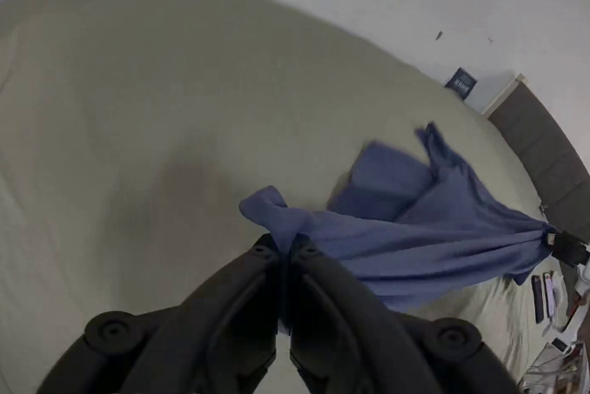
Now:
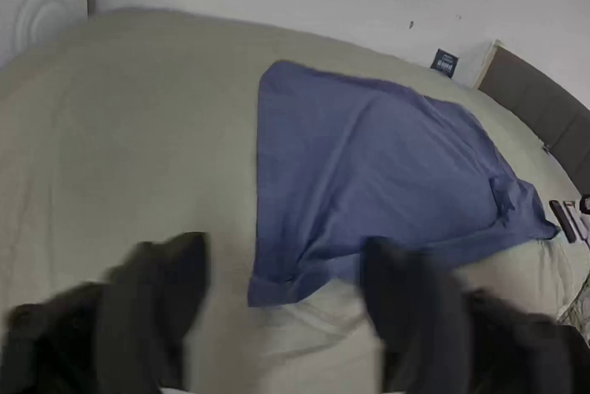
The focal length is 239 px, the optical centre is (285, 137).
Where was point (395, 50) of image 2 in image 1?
[414, 59]
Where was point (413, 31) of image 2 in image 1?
[438, 43]
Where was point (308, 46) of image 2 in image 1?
[320, 42]
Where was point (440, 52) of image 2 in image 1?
[460, 72]
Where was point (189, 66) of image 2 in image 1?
[154, 67]
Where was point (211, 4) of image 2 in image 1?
out of view
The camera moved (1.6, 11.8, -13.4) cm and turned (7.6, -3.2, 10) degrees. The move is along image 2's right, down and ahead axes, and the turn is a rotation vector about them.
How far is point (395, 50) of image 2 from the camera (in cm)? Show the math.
In image 1: (414, 59)
Lens distortion: too large to triangulate
Estimated depth ≈ 109.5 cm
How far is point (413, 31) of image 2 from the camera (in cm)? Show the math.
In image 1: (438, 43)
Lens distortion: too large to triangulate
Estimated depth ≈ 103.0 cm
